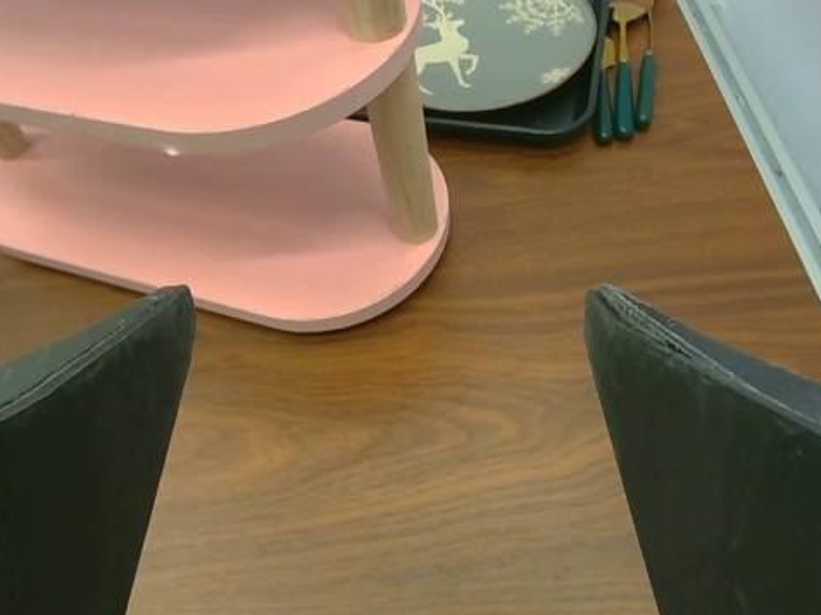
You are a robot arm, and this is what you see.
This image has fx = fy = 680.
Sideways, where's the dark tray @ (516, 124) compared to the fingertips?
right 99 mm
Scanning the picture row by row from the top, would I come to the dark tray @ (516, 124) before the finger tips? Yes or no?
yes
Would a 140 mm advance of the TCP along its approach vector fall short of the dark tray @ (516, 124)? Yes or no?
yes
